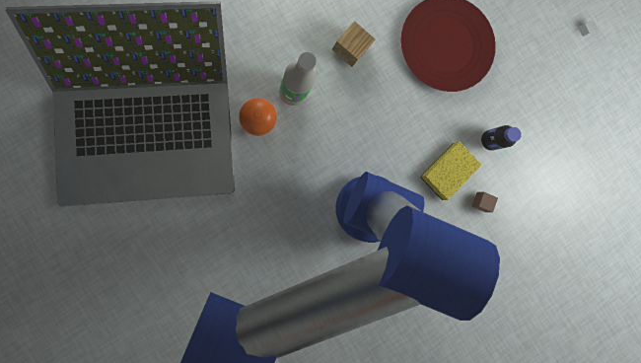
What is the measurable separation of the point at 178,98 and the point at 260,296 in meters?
0.438

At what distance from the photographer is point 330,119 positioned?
105.5cm

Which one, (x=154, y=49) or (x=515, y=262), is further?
(x=515, y=262)

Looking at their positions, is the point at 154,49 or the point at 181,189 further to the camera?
the point at 181,189

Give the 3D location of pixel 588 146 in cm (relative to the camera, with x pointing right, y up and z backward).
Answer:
(61.1, 8.1, -114.6)

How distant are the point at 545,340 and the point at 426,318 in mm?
274

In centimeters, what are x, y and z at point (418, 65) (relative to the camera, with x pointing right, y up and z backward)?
(21.5, 25.4, -107.9)

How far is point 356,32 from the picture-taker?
1012 mm

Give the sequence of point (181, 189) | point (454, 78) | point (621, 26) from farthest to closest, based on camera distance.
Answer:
point (621, 26)
point (454, 78)
point (181, 189)

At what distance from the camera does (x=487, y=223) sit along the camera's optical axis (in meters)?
1.099

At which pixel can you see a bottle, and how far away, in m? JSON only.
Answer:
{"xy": [298, 79], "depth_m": 0.874}

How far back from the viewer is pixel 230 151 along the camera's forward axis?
1.006m

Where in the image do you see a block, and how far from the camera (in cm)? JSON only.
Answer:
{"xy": [353, 43], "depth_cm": 101.0}

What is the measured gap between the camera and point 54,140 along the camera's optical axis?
0.955 m

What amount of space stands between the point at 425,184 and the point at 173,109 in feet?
1.826

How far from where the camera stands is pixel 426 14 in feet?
3.571

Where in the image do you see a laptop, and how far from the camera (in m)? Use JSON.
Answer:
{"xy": [134, 99], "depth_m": 0.980}

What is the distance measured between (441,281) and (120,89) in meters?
0.737

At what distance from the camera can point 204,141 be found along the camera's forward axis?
998 mm

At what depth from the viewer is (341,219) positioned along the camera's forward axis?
3.327 feet
